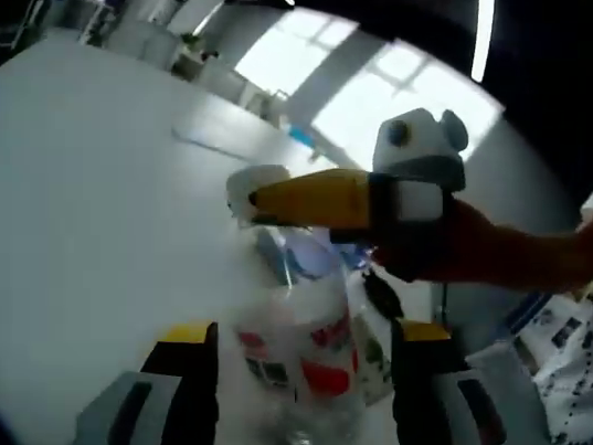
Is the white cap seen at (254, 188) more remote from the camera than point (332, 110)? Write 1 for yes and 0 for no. 0
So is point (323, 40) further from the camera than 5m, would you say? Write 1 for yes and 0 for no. 0
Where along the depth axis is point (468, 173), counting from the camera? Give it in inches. 78.1in.
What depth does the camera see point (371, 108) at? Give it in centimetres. 250.4cm.
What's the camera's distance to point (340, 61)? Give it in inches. 104.2in.
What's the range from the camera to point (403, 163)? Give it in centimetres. 16.6cm.
